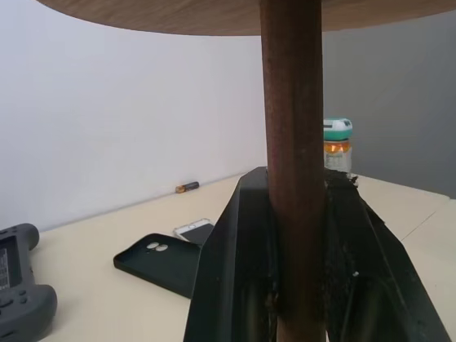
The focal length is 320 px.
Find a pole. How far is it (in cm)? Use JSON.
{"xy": [291, 113], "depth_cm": 6.6}
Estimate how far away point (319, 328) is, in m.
0.074
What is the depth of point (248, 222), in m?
0.067
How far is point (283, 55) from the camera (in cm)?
6.6
